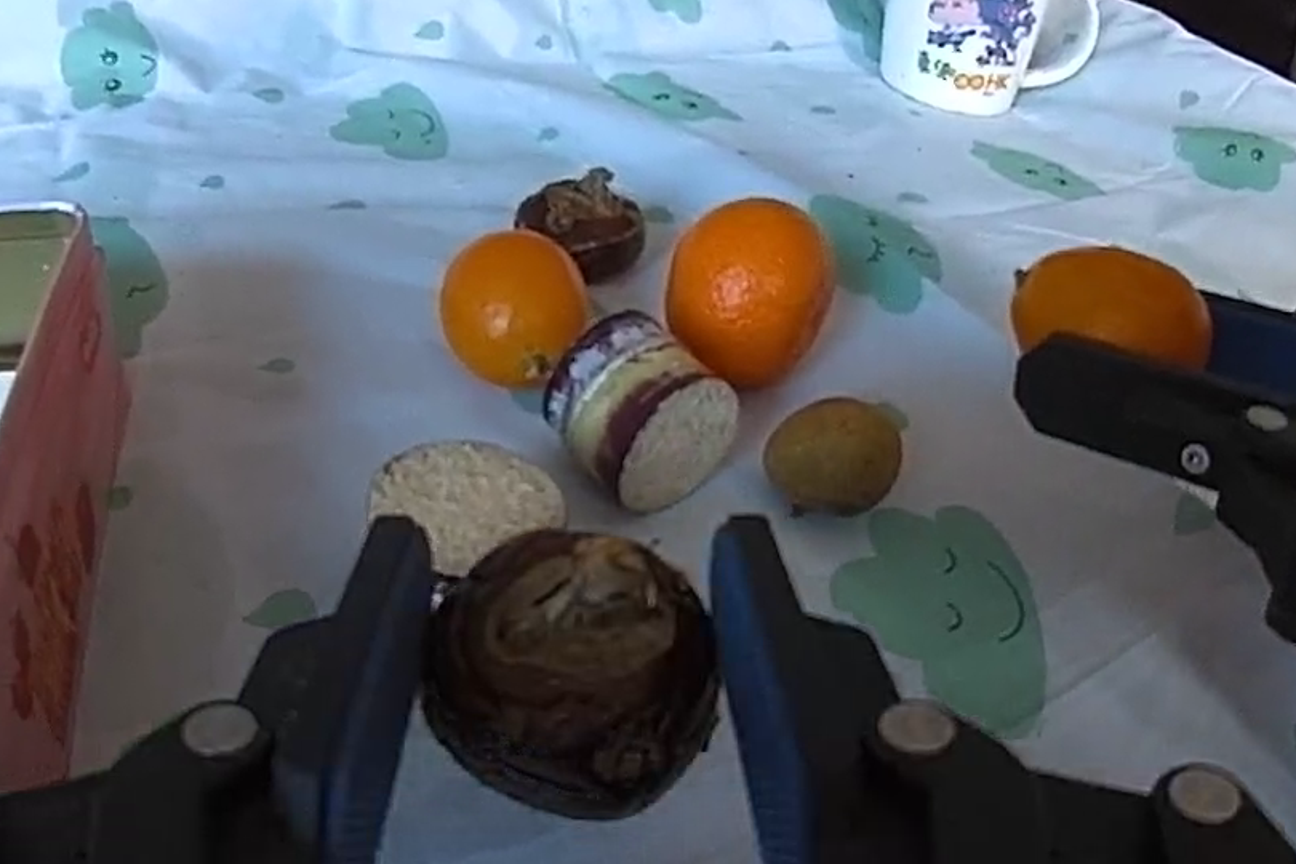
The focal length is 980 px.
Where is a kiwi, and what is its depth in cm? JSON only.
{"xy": [832, 456], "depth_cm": 19.8}
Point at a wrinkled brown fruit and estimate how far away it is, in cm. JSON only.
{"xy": [575, 680], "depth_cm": 10.6}
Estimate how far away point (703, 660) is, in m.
0.11
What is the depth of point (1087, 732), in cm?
15.3
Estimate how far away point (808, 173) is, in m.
0.36
